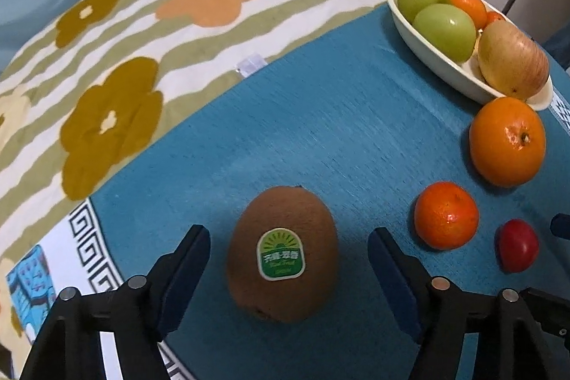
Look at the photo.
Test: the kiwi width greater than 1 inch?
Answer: Yes.
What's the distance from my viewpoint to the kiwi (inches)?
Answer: 3.7
